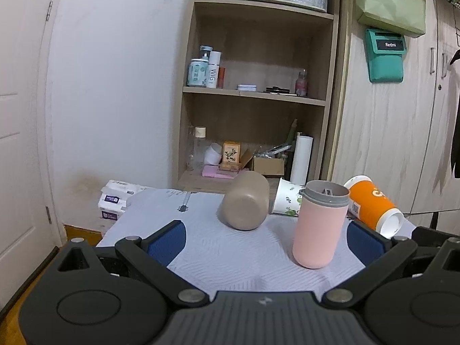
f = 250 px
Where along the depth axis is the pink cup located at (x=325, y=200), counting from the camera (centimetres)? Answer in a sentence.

The estimated depth of the pink cup located at (x=325, y=200) from the camera is 28.9 cm.

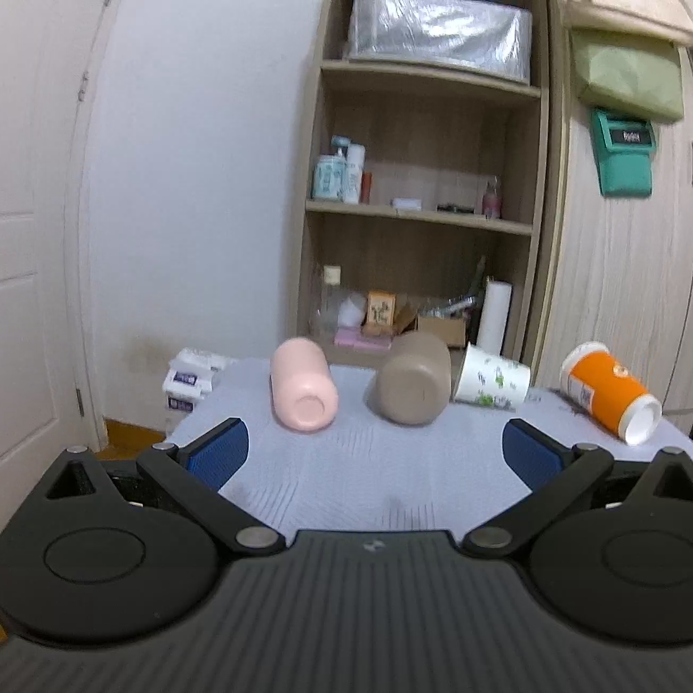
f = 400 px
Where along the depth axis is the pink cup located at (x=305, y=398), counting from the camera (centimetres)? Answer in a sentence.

The estimated depth of the pink cup located at (x=305, y=398) from the camera is 33.6 cm.

